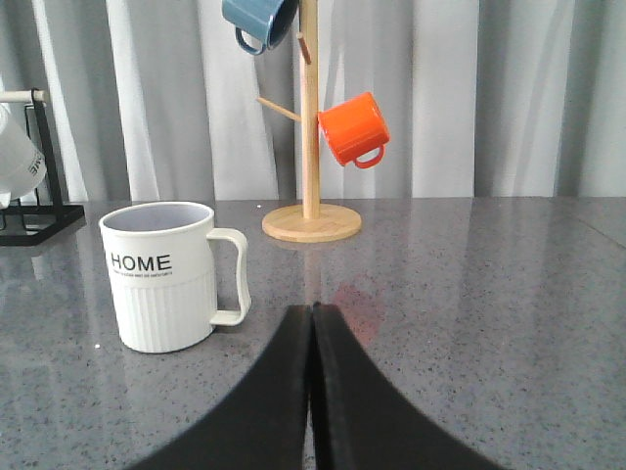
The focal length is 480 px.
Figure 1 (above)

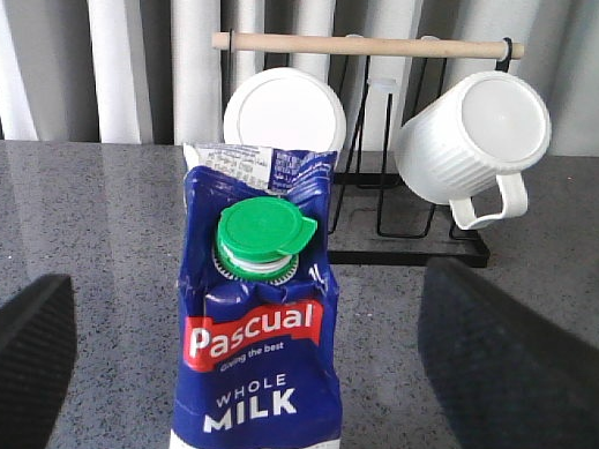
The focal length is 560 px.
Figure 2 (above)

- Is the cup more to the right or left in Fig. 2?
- right
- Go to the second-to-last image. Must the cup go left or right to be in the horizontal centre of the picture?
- right
